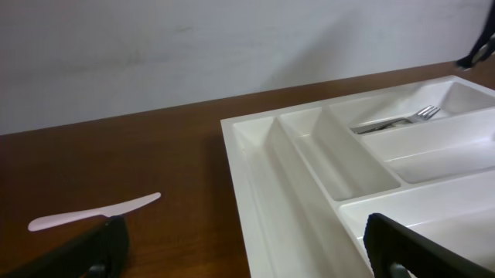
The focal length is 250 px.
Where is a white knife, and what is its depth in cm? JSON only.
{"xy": [45, 222], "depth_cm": 33.7}
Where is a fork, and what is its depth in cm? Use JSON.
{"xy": [430, 110], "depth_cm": 45.4}
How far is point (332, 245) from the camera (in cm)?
25.0
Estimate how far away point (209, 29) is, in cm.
54.1
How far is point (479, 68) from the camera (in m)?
0.59
